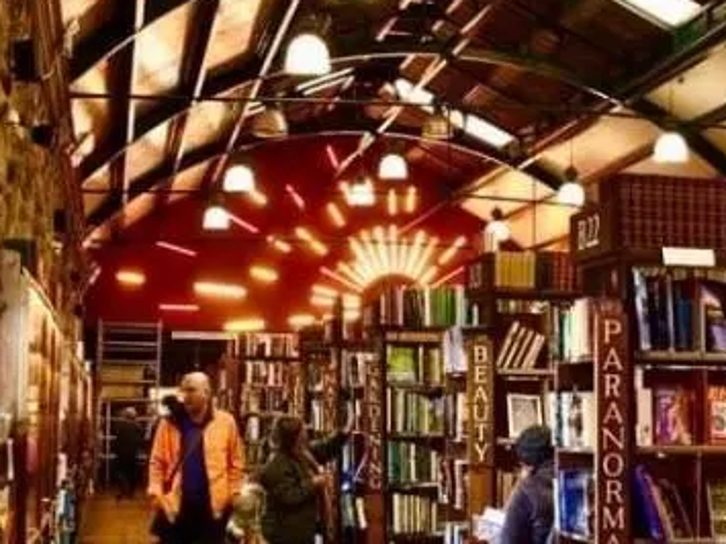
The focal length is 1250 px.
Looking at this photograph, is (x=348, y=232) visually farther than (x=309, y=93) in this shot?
Yes

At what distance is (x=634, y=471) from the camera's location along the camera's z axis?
16.4 feet

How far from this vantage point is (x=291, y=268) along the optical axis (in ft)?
71.6

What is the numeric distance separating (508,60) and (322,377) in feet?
14.6

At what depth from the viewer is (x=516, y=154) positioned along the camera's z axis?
18.1 meters

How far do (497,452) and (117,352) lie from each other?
49.6 ft

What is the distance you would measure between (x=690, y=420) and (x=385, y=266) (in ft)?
55.4

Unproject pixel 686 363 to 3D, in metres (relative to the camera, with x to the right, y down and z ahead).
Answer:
(1.36, 0.38, 5.17)

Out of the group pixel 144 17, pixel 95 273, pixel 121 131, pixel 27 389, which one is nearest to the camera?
pixel 27 389

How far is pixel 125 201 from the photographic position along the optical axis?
18.4 meters

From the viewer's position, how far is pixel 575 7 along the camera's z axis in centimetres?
1337

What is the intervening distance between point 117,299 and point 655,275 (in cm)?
1706

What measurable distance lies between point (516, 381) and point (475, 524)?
0.91 meters

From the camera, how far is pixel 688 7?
39.4ft

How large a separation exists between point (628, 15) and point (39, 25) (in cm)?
787

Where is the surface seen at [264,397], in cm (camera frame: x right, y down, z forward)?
(-126, 163, 1626)

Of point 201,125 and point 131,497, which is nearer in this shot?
point 201,125

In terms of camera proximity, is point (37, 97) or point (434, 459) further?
point (434, 459)

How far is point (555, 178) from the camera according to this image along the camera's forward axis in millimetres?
18954

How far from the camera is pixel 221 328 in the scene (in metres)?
21.6

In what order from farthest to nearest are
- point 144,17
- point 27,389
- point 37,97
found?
point 144,17, point 37,97, point 27,389

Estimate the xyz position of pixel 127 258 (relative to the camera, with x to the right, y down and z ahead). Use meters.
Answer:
(-3.88, -0.19, 21.38)

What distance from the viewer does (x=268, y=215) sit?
850 inches
